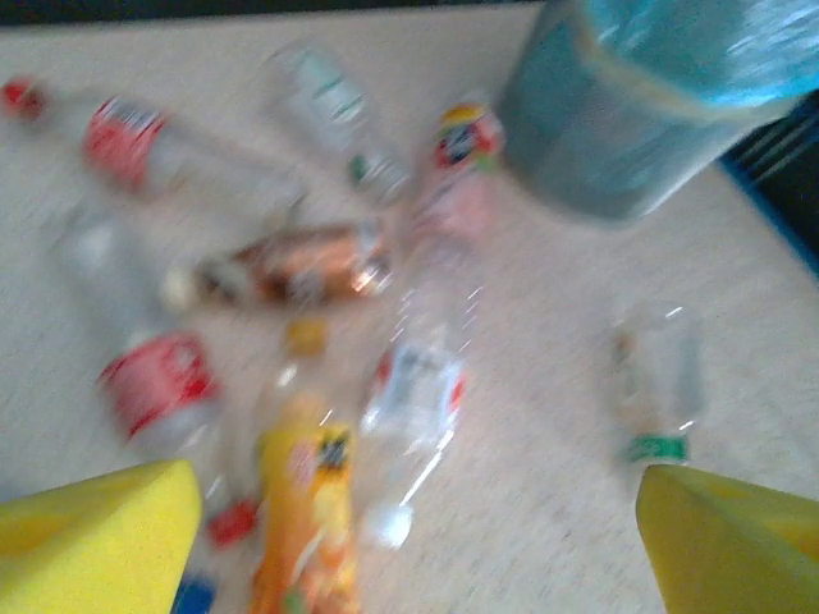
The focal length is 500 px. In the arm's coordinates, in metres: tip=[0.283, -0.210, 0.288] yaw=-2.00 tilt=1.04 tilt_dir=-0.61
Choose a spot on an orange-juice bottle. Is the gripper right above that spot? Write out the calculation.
Orange-juice bottle: at (305, 576)
Spot straight below the gripper: (303, 560)
Offset right in the picture ≈ 0.001 m
Offset up in the picture ≈ -0.007 m
Picture right, in the arm's axes = (cos(yaw), sin(yaw)) = (cos(-2.00), sin(-2.00)) = (-0.416, -0.909)
Picture up, in the arm's axes = (-sin(yaw), cos(yaw)) = (0.909, -0.416)
Move = offset right · picture right + offset up · picture up = 0.001 · (-0.416, -0.909) + (-0.007) · (0.909, -0.416) = (-0.007, 0.002) m
New position = tip + move = (0.283, -0.210) + (-0.007, 0.002) = (0.276, -0.208) m
Distance to move = √((-0.007)² + 0.002²) = 0.007 m
Lined up (within 0.02 m)? 0.007 < 0.02, so yes
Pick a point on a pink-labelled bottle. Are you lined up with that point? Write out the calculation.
Pink-labelled bottle: at (158, 383)
Spot straight below the gripper: (303, 560)
Offset right in the picture ≈ -0.097 m
Offset up in the picture ≈ 0.091 m
Picture right, in the arm's axes = (cos(yaw), sin(yaw)) = (cos(-2.00), sin(-2.00)) = (-0.416, -0.909)
Picture up, in the arm's axes = (-sin(yaw), cos(yaw)) = (0.909, -0.416)
Move = offset right · picture right + offset up · picture up = -0.097 · (-0.416, -0.909) + 0.091 · (0.909, -0.416) = (0.123, 0.050) m
New position = tip + move = (0.283, -0.210) + (0.123, 0.050) = (0.406, -0.160) m
Distance to move = √(0.123² + 0.050²) = 0.133 m
Lined up (within 0.02 m)? 0.133 ≥ 0.02, so no
